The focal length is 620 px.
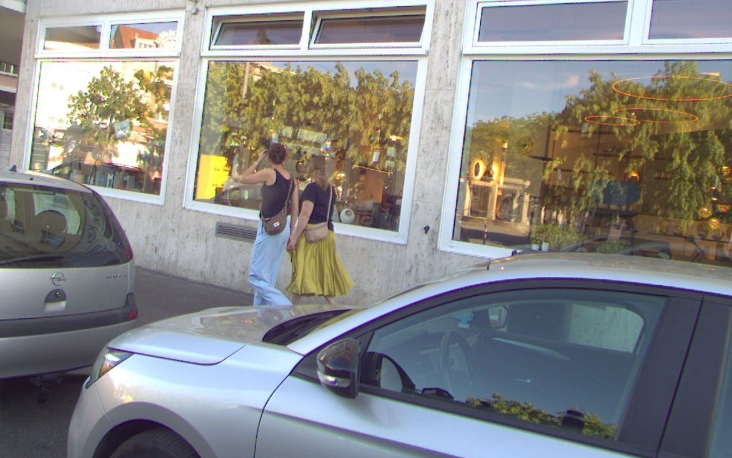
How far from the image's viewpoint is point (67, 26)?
9324mm

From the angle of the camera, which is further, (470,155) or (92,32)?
(92,32)

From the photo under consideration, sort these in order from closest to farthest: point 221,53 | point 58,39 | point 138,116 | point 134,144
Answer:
point 221,53
point 134,144
point 58,39
point 138,116

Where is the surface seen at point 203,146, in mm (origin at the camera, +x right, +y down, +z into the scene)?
(-2195, -1062, 8164)

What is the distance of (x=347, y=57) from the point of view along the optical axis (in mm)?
7004

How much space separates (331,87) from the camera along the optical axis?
15667 millimetres

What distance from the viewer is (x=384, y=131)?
42.6ft

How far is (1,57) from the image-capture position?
48.5 ft

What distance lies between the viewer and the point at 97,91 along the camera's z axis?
10847mm

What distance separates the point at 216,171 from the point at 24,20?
191 inches

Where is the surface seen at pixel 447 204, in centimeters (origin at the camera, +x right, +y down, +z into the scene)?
(84, -25, 648)

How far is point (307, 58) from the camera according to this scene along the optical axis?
7.31 metres

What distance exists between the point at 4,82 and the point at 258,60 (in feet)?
72.7

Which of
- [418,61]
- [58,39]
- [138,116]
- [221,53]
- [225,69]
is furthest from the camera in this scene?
[138,116]

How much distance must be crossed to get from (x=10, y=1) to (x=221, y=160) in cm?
473

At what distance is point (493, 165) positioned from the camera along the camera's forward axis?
2048cm

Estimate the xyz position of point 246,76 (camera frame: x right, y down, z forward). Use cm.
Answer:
(-284, -349, 1438)

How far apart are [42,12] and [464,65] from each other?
23.6ft

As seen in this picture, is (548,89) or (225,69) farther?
(548,89)

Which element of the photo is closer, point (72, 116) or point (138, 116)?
point (72, 116)

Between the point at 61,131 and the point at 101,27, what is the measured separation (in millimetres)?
2317

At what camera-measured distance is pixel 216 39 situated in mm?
8034

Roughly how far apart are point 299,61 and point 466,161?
234 centimetres
